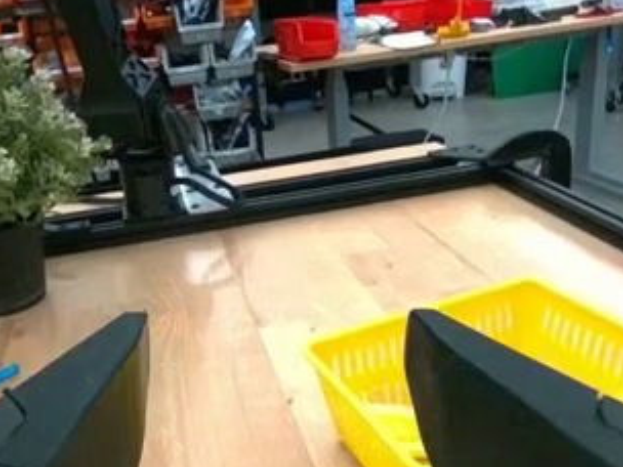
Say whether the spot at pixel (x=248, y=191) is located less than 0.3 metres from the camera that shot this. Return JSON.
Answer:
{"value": false}
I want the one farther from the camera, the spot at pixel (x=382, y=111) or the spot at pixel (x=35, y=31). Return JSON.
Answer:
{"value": "spot at pixel (x=382, y=111)"}
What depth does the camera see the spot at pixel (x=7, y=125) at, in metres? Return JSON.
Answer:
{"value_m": 0.45}
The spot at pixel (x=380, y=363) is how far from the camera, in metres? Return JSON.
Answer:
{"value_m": 0.37}
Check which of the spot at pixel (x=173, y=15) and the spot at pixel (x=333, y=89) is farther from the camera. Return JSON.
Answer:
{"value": "spot at pixel (x=333, y=89)"}
